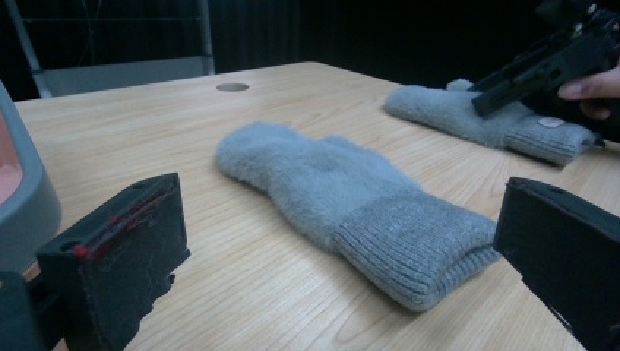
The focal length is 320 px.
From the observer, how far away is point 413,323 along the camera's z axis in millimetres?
151

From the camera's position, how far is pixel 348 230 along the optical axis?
0.574 ft

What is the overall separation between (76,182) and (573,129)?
442 millimetres

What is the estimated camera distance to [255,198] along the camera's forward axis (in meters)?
0.238

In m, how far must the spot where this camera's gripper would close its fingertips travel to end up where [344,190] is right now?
0.093

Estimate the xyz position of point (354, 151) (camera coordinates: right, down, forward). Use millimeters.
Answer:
(38, -19, 259)

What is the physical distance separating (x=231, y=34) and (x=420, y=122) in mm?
1603

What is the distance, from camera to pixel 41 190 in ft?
0.279

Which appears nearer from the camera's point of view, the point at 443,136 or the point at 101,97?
the point at 443,136

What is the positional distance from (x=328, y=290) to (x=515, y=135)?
0.278 m

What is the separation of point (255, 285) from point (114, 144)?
0.227m

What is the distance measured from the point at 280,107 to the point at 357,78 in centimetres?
22.2

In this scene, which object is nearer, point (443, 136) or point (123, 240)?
point (123, 240)

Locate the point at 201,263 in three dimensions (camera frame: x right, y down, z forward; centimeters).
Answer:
(-6.1, 5.0, 17.9)

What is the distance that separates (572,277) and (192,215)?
201 mm

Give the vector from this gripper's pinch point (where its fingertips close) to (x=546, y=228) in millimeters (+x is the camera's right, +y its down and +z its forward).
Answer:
(47, 7, -36)

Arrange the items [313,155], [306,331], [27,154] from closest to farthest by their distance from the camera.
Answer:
[27,154] → [306,331] → [313,155]

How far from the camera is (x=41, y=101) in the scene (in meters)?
0.399

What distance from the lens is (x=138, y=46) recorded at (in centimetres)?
150.9

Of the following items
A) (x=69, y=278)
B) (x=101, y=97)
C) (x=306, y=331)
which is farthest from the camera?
(x=101, y=97)

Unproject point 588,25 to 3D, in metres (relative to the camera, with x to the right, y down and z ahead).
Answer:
(0.257, -0.137, 0.289)

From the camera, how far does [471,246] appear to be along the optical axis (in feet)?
0.513

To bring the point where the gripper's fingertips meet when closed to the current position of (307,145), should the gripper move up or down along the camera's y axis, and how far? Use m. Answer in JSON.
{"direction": "up", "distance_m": 0.030}

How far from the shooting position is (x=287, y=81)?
1.761 ft

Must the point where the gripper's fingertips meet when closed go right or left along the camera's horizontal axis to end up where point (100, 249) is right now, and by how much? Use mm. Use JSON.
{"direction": "left", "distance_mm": 48}

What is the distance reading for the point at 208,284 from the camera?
0.545 ft

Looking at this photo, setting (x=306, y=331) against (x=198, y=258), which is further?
(x=198, y=258)
